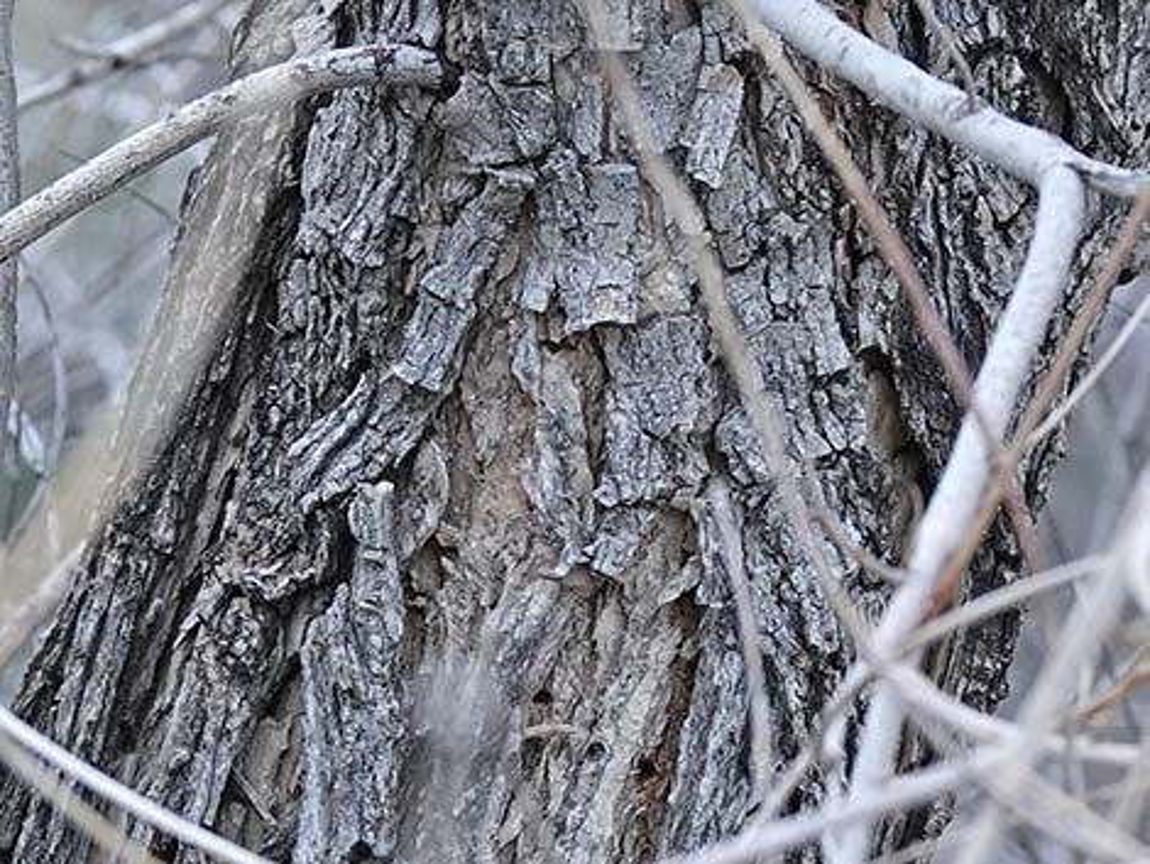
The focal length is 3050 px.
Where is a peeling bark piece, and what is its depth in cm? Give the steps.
Location: (353, 703)
Opposite edges: (338, 860), (382, 483)
Span in the image = √((382 − 338)² + (860 − 483)²) = 380 px
Actual span ≈ 16.2 cm
Depth = focal length × actual span / span in the image = 3050 × 16.2 / 380 = 130.0 cm
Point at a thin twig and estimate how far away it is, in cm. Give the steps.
Location: (745, 635)
Opposite edges: (720, 478), (764, 796)
Span in the image = √((764 − 720)² + (796 − 478)²) = 321 px
Actual span ≈ 13.4 cm
Depth = focal length × actual span / span in the image = 3050 × 13.4 / 321 = 127.3 cm
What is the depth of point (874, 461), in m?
1.310
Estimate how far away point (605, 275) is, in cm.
127.5
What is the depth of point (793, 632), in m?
1.286
